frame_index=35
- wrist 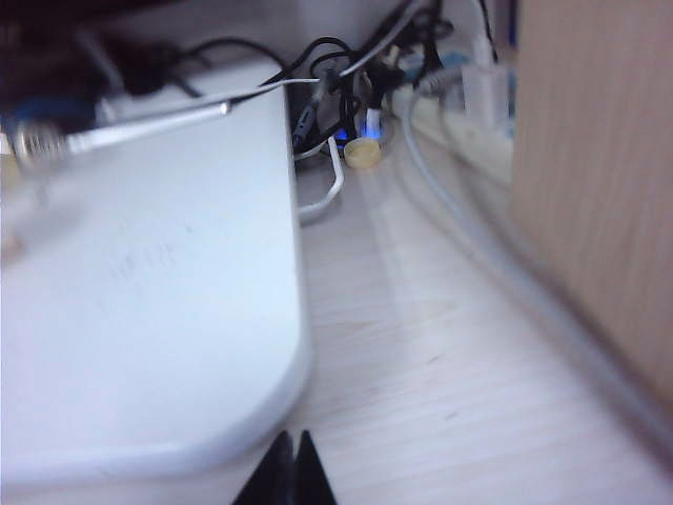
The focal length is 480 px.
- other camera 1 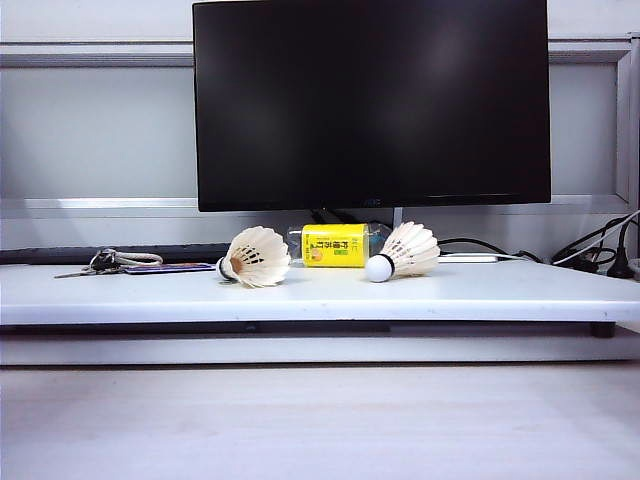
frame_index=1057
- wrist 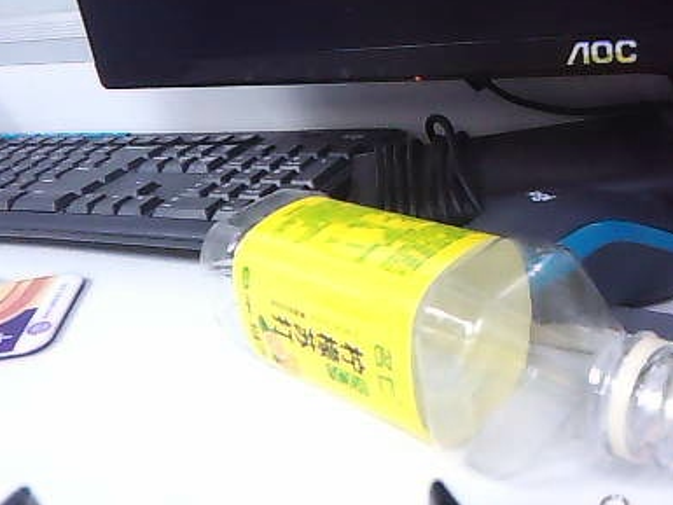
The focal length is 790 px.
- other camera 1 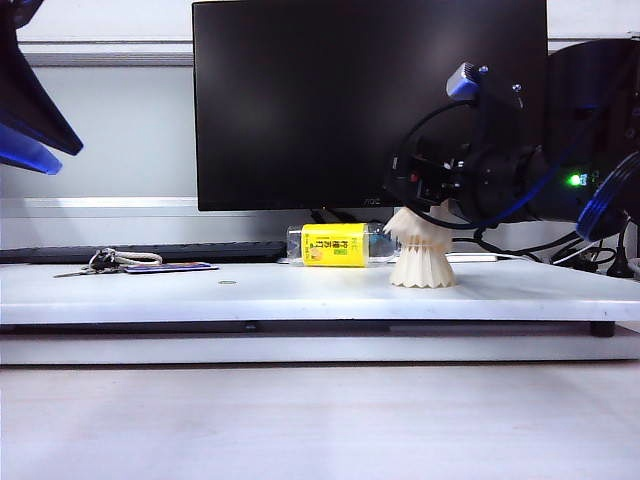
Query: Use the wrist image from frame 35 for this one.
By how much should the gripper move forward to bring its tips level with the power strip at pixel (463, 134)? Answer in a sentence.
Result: Projected onto the approach axis, the distance from the fingertips to the power strip at pixel (463, 134) comes to 0.310m.
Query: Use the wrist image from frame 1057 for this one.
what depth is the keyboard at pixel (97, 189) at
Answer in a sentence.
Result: The depth of the keyboard at pixel (97, 189) is 0.460m.
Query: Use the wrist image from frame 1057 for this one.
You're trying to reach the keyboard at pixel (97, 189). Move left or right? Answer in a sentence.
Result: Relative to the end effector, the keyboard at pixel (97, 189) falls on the left.
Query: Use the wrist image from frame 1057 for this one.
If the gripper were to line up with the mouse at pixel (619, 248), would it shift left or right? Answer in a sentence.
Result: Horizontally, the mouse at pixel (619, 248) is offset from the gripper to the right.
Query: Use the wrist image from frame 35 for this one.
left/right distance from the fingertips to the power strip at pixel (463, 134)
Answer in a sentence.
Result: The TCP must translate sideways to align with the power strip at pixel (463, 134), by 0.098m to the right.
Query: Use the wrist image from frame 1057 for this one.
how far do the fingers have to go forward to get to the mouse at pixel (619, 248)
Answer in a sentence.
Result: Ignoring sideways offset, the mouse at pixel (619, 248) is ahead of the fingertips along the gripper's axis by 0.161m.
